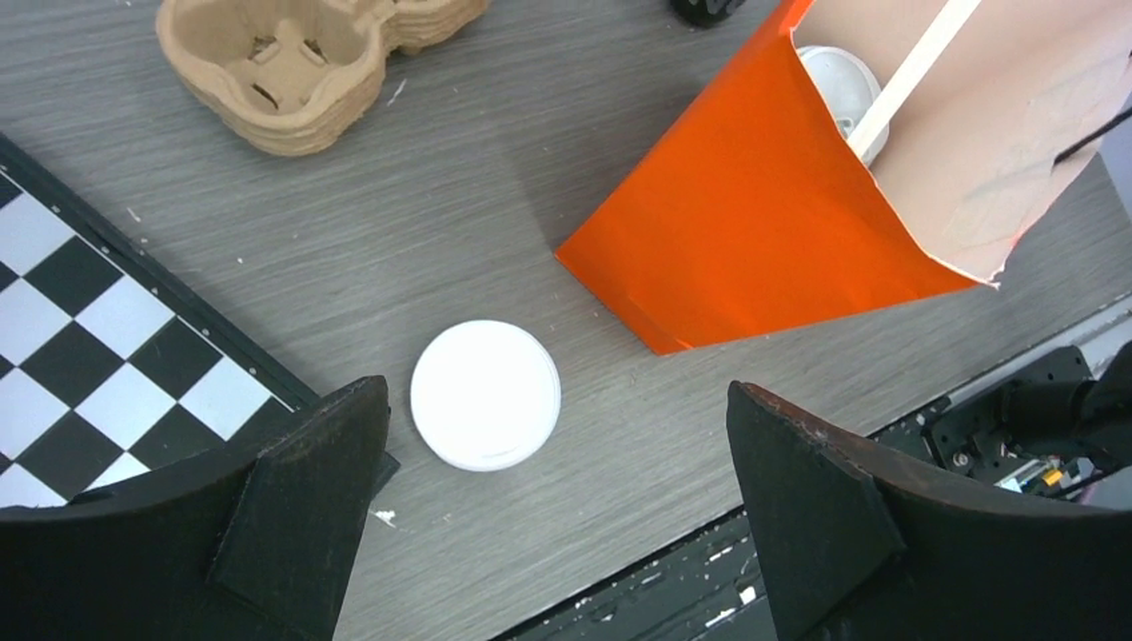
Question: Find the true width of the round white plastic lid at 485,394. (in mm) No need to be exact. Spell it out.
Answer: Ninety millimetres

Question: Is it the checkerboard at 131,387 or the orange bag at 752,239 that's closer to the camera?
Answer: The orange bag

Question: depth from camera for the round white plastic lid at 485,394
(in mm) No need to be exact. Spell it out.
Answer: Three hundred fifty-four millimetres

Question: How far do you reckon the round white plastic lid at 485,394 is from the checkerboard at 131,387? (in mm) No need to be exact. Spell it out.
Answer: One hundred ninety-nine millimetres

